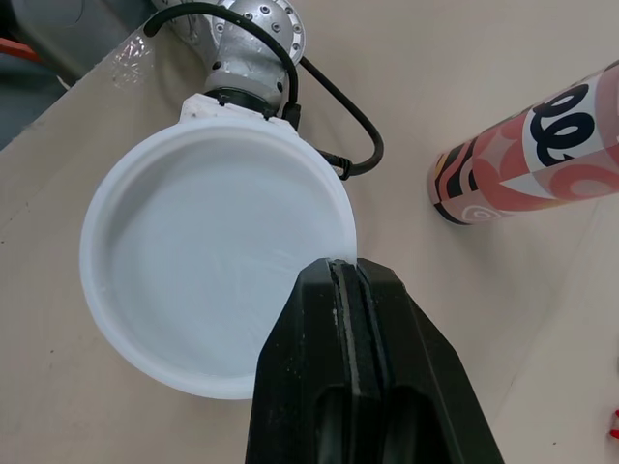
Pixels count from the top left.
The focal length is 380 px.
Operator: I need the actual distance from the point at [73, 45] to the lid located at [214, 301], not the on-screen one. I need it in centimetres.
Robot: approx. 44 cm
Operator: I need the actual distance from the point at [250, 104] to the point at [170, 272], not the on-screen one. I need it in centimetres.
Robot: approx. 14 cm
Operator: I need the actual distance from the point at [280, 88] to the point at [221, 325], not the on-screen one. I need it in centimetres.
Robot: approx. 17 cm
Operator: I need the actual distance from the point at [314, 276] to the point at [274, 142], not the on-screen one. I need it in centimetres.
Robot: approx. 4 cm
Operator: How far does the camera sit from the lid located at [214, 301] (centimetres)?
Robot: approx. 10 cm
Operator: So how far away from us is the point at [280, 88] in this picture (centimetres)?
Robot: approx. 23 cm
